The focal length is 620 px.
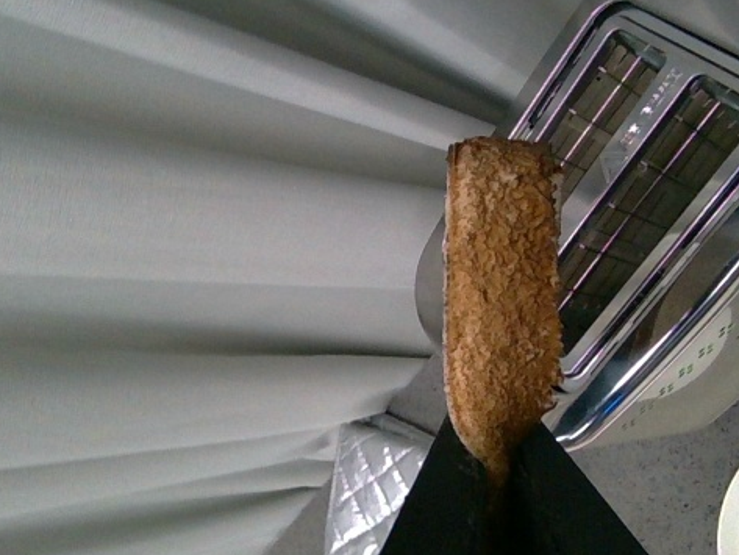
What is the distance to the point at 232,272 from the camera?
0.415 metres

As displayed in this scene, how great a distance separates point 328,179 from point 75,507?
353mm

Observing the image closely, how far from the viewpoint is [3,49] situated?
0.954 ft

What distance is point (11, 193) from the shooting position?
1.027 ft

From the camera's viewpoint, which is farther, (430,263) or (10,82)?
(430,263)

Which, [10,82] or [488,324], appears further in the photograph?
[10,82]

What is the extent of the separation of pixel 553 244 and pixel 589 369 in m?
0.211

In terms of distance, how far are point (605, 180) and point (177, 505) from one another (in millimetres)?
508

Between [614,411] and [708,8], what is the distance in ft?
0.594

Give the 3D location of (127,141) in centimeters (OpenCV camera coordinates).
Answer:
(-12.8, -7.2, 33.8)

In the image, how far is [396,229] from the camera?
45.6cm

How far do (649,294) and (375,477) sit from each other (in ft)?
1.284

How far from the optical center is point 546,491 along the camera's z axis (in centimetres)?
7.4

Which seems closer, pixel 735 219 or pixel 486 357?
pixel 486 357

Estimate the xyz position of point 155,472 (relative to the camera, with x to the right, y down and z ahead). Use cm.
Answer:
(-17.5, 16.0, 52.5)

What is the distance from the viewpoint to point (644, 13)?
0.277 metres

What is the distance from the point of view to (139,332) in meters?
0.485

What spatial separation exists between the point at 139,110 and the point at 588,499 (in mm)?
328

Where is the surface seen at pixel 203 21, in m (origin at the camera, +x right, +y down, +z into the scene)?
(-0.082, -0.127, 0.312)

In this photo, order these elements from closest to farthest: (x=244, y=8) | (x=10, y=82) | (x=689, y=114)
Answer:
(x=689, y=114) < (x=10, y=82) < (x=244, y=8)

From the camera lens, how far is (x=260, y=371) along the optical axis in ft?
1.728

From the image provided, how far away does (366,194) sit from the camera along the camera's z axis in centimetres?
43.0

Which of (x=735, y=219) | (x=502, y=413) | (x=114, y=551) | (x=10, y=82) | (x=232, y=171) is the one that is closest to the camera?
(x=502, y=413)
